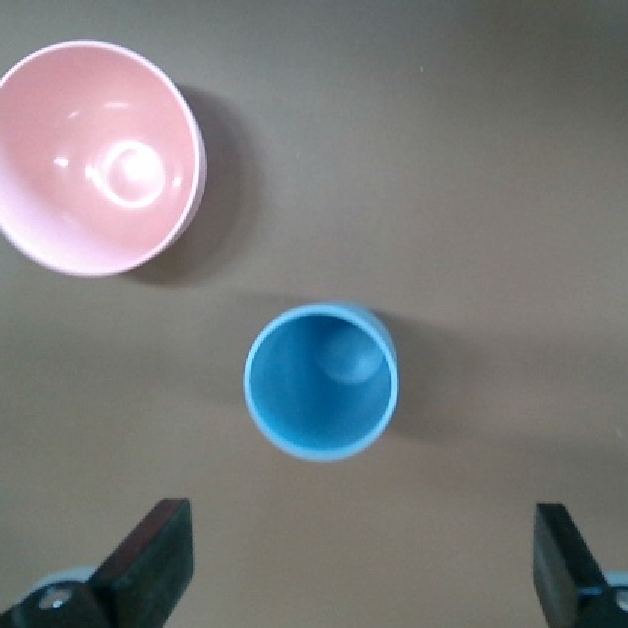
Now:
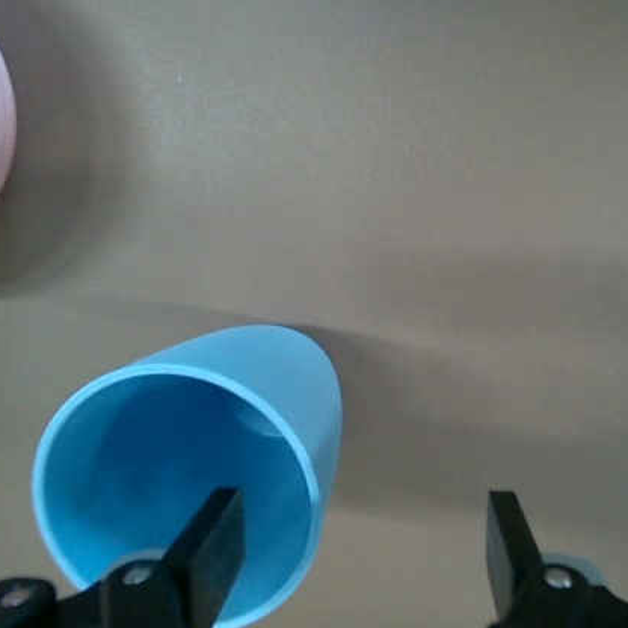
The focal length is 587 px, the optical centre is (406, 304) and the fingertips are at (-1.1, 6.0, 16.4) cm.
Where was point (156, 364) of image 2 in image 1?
[313, 307]
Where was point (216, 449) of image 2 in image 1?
[318, 380]
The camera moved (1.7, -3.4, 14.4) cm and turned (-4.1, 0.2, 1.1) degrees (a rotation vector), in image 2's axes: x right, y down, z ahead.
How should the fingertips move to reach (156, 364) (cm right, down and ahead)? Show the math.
Same point in image 1: (313, 307)
Lens distortion: small
Without the rotation = (313, 307) rotated by (4.1, -0.2, -1.1) degrees = (310, 267)
Parallax in x = 310 − 156 = 154 px
Pixels from centre = 310 − 406 = -96 px
Depth = (focal length × move right − pixels from centre × move ahead) ÷ parallax = (587 × 1.7 − (-96) × 14.4) ÷ 154 = (997.9 − (-1382.4)) ÷ 154 = 2380.3 ÷ 154 = 15.5 cm
Right of the camera = (x − centre x) × depth ÷ focal length = (156 − 406) × 15.5 ÷ 587 = -6.6 cm
Down from the camera = (y − centre y) × depth ÷ focal length = (364 − 304) × 15.5 ÷ 587 = 1.6 cm
Offset = (right, down, depth) − fingertips = (-6.6, 1.6, 15.5) − (-1.1, 6.0, 16.4) = (-5.5, -4.4, -0.9) cm
Is that point where the fingertips would close? no
